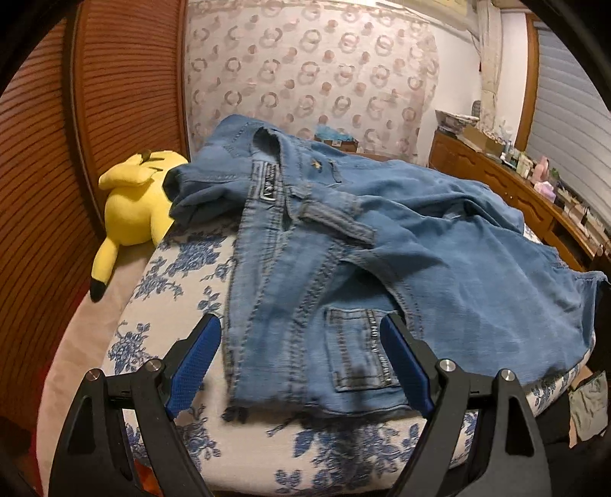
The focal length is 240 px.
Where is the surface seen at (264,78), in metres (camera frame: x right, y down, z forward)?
(-0.279, -1.426, 1.489)

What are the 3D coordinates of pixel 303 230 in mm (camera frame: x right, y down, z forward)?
(3, -16, 149)

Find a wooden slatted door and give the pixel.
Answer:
[46,153]

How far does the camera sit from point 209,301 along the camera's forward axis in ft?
0.555

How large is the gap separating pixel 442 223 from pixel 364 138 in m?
1.904

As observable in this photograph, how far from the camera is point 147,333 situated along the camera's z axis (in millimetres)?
140

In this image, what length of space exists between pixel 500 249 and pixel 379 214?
0.588ft

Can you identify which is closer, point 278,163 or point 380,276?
point 380,276

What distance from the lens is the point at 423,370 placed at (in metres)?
0.068

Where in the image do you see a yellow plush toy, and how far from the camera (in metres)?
(133, 207), 0.411 metres

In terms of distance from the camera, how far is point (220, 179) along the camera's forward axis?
8.57 inches

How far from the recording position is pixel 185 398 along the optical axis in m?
0.067

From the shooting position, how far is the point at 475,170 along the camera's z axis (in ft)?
4.282

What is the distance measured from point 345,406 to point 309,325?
0.052 metres

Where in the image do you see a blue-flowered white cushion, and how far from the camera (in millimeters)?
[179,268], 191 millimeters

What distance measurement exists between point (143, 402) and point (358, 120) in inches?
83.93

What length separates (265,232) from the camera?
20.8cm

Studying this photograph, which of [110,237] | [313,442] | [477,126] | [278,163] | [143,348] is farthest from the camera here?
[477,126]

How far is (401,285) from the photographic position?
0.162 metres

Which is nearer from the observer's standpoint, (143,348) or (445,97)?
(143,348)
